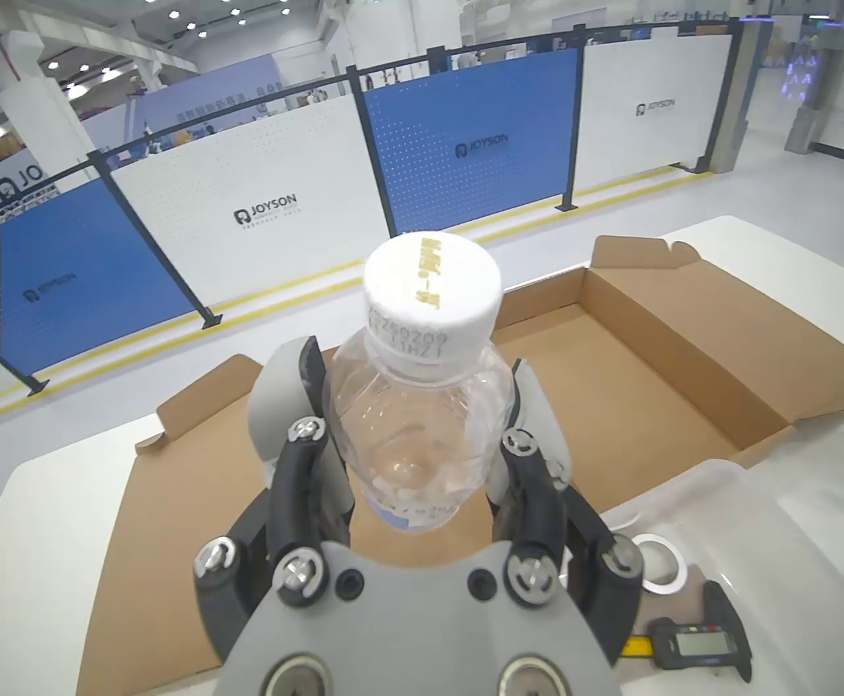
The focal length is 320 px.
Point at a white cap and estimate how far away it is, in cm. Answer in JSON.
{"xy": [432, 289], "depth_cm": 7.7}
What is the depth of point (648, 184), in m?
2.498
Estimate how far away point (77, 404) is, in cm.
192.1
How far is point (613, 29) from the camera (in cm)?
188.3
